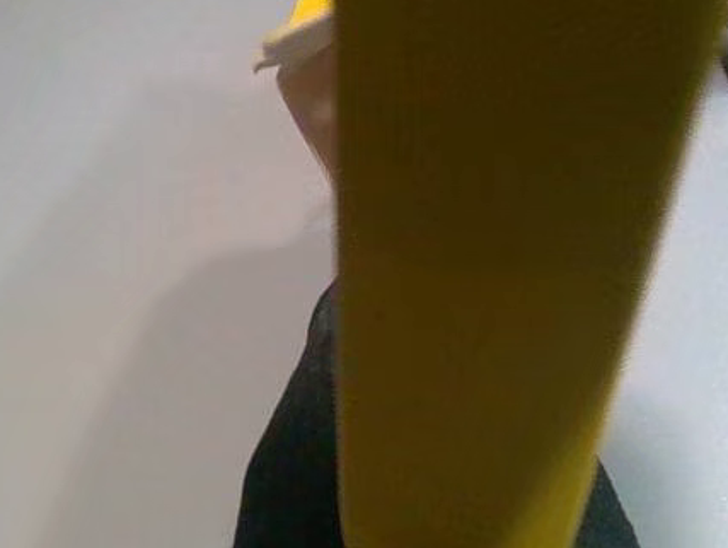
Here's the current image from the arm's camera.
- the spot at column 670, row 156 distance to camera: 0.05 meters
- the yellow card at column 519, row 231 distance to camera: 0.05 meters
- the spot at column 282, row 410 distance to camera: 0.08 meters
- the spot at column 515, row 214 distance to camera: 0.05 meters
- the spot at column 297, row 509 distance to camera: 0.07 meters
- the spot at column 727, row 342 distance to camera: 0.17 meters
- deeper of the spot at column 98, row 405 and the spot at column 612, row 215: The spot at column 98, row 405
